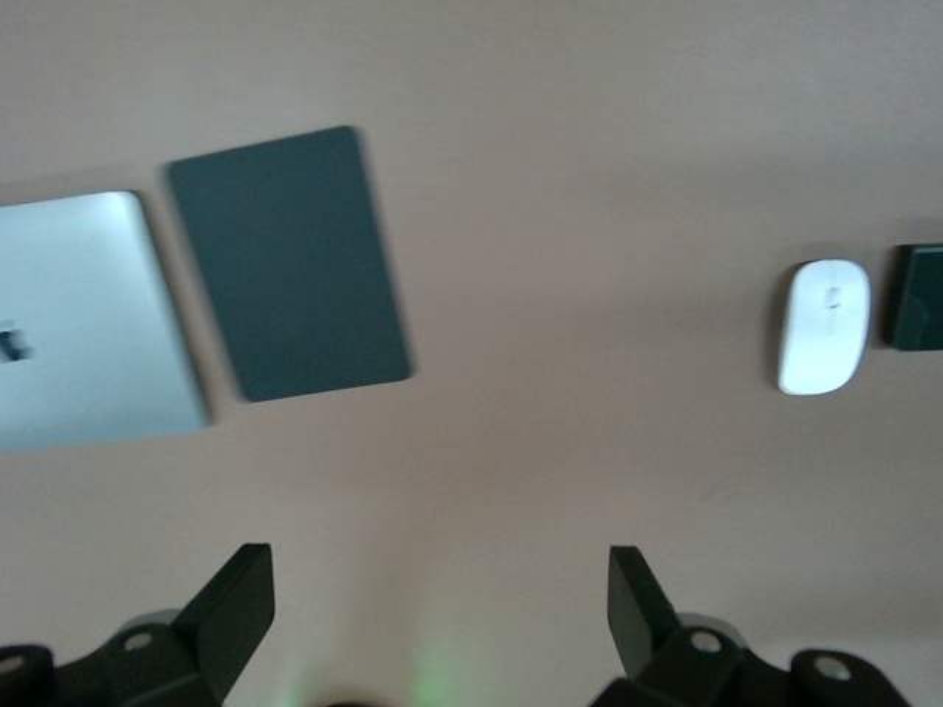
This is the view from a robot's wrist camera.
**Question:** What does the white mouse measure across? No need to be exact.
**Answer:** approximately 66 millimetres

**Question:** How long would the white mouse be if I held it up to a ruler? No need to be exact.
**Answer:** approximately 111 millimetres

**Question:** Estimate depth: the silver laptop. No need to be exact.
**Answer:** approximately 496 millimetres

**Question:** I'd like the distance from the camera to the white mouse. No need to be exact.
**Answer:** approximately 437 millimetres

